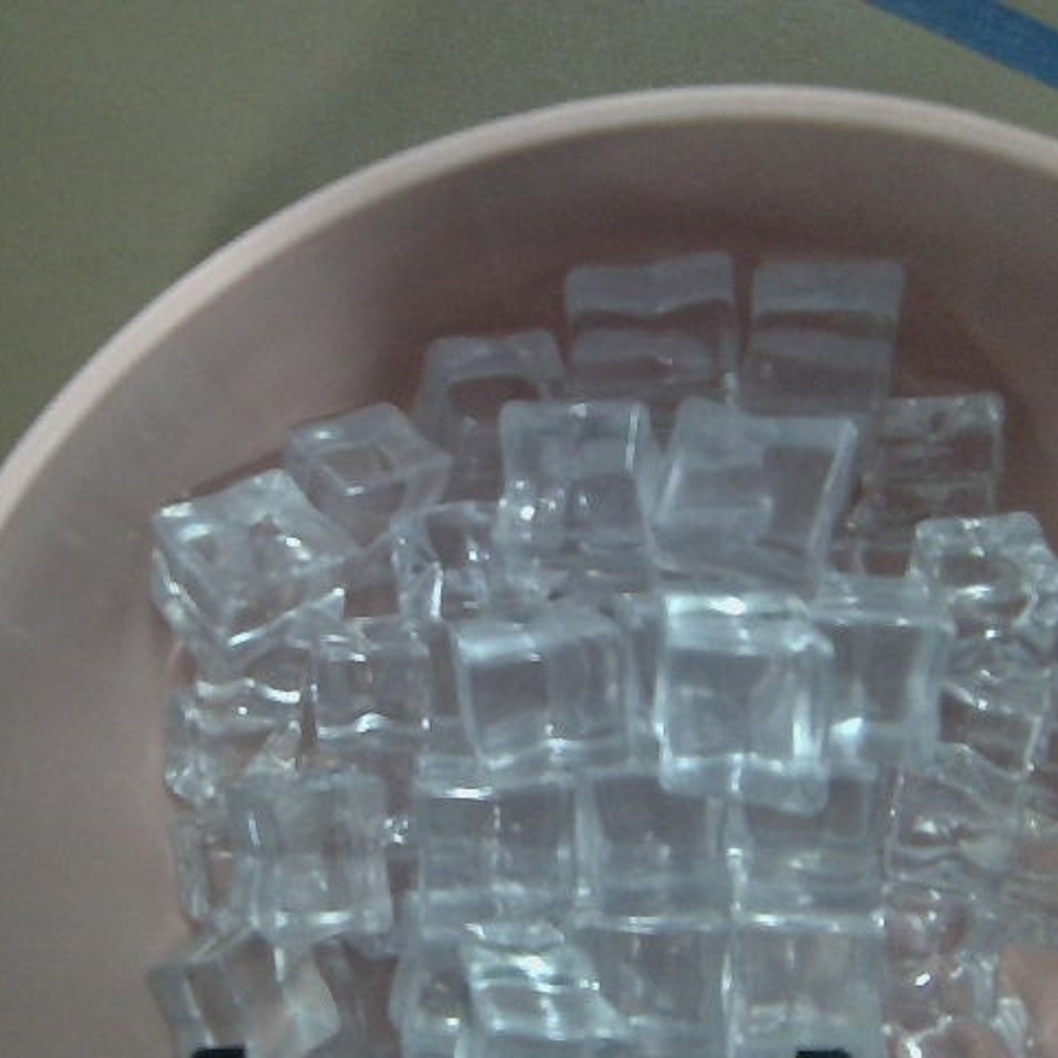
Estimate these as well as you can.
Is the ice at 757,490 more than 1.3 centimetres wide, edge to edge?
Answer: yes
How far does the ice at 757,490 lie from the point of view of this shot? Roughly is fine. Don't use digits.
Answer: fifteen centimetres
